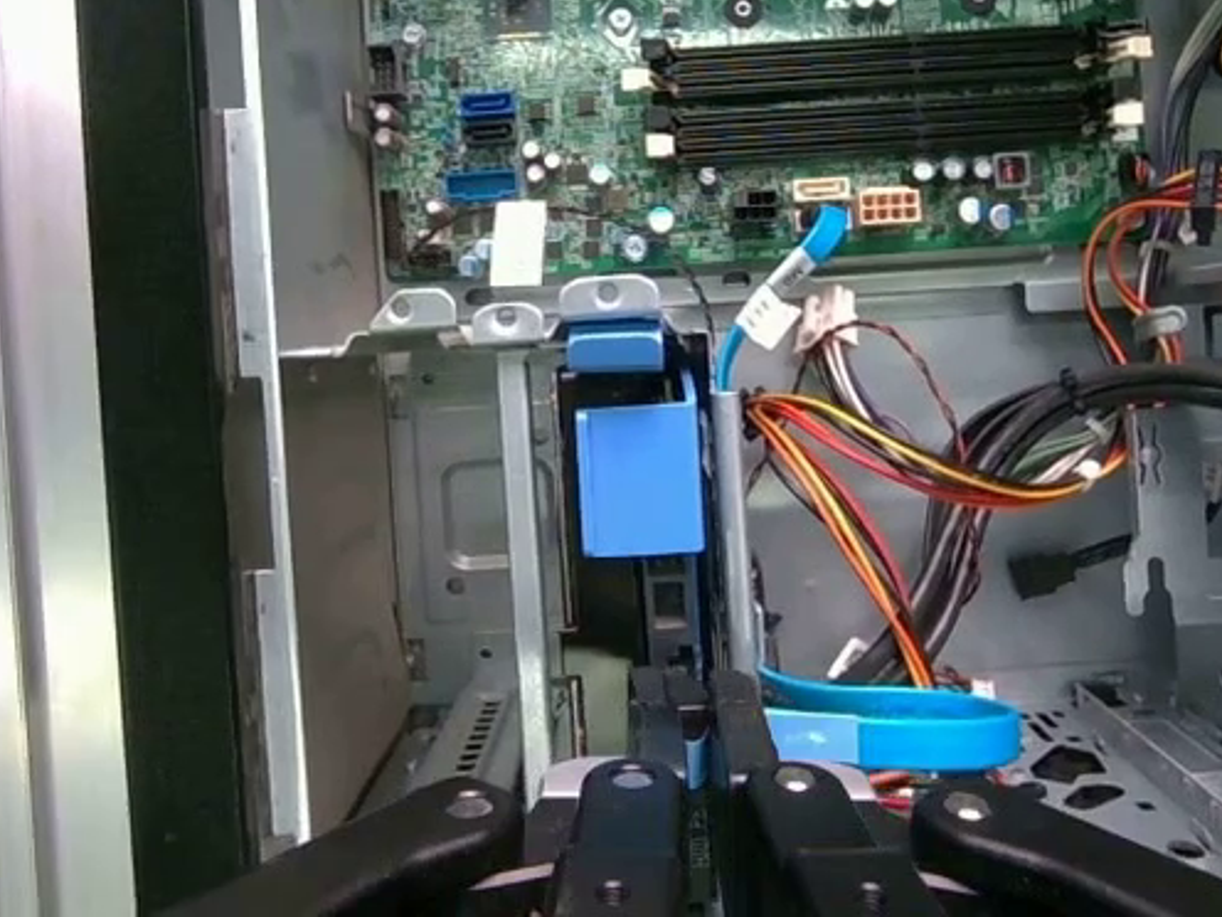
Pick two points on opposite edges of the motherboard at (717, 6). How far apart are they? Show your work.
Real size ≈ 24.4 cm
Edge pixels: (365, 6), (1134, 6)
Size in the image = 1134 - 365 = 769 px
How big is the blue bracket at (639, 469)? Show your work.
Real size ≈ 2.6 cm
Edge pixels: (635, 406), (645, 556)
Size in the image = sqrt((645 - 635)^2 + (556 - 406)^2) = 150 px
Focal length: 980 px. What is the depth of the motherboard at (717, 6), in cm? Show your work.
Depth = focal length * real size / size in the image = 980 * 24.4 / 769 = 31.1 cm
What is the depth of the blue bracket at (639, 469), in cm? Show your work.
Depth = focal length * real size / size in the image = 980 * 2.6 / 150 = 17.0 cm
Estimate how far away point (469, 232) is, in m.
0.308
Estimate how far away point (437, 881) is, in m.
0.096
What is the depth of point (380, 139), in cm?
30.3
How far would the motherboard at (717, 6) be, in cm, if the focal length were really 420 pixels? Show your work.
Depth = focal length * real size / size in the image = 420 * 24.4 / 769 = 13.3 cm
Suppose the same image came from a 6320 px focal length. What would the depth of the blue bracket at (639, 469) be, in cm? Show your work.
Depth = focal length * real size / size in the image = 6320 * 2.6 / 150 = 109.5 cm
